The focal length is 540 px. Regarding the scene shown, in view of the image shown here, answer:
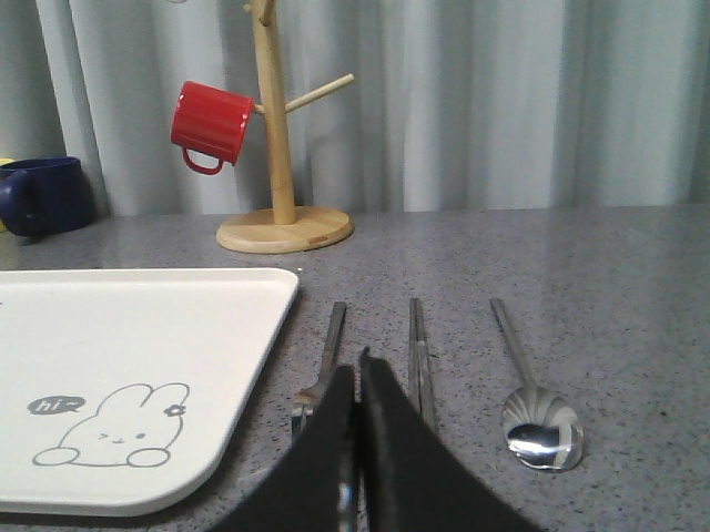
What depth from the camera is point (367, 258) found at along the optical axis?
521 mm

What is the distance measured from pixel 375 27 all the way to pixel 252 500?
2.046 ft

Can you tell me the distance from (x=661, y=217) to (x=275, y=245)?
1.378 ft

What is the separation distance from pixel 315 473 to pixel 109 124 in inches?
27.53

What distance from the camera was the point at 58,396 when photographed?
1.054 ft

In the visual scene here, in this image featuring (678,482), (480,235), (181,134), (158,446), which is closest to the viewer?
(678,482)

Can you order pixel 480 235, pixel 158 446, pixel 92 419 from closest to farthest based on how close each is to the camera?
pixel 158 446 < pixel 92 419 < pixel 480 235

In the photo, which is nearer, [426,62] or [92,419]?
[92,419]

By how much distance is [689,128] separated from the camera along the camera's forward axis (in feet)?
2.02

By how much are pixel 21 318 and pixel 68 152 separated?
1.187ft

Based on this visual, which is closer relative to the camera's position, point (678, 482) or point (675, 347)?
point (678, 482)

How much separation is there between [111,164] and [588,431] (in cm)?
63.0

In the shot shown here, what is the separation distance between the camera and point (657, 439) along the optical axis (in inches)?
10.48

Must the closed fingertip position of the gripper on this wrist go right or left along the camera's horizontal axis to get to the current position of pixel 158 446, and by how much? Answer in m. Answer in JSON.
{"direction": "left", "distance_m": 0.099}

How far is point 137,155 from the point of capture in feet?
2.29

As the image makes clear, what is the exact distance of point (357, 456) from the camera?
0.286 feet

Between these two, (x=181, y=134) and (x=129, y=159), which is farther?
(x=129, y=159)

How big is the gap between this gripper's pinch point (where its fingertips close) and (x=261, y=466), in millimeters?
165

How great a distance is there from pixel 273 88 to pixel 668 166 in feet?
1.49

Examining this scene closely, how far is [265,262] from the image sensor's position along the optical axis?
52.6cm

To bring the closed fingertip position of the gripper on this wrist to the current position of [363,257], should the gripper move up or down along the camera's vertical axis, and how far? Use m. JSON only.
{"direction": "up", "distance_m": 0.028}

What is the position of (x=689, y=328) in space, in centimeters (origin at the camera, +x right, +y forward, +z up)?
(22.5, 36.8, -5.0)

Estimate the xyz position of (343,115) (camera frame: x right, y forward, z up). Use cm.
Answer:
(-1.0, 64.5, 16.2)

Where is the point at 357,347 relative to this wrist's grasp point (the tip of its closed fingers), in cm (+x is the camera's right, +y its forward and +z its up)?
(0.1, 24.5, -3.1)

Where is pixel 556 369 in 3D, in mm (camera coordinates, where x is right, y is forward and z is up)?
(122, 327, -69)

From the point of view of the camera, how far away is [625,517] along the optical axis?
0.22 m

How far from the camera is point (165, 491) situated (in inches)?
8.98
